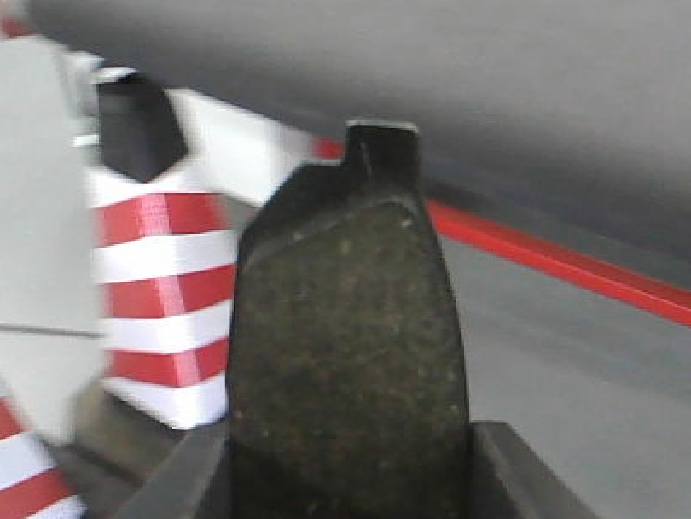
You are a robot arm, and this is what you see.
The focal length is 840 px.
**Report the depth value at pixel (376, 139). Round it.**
Looks like 13 cm.

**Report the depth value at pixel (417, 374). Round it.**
Looks like 12 cm.

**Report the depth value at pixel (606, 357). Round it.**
Looks like 156 cm.

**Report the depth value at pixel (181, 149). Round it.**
Looks like 113 cm.

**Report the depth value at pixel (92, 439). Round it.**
Looks like 141 cm.

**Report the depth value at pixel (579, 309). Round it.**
Looks like 166 cm.

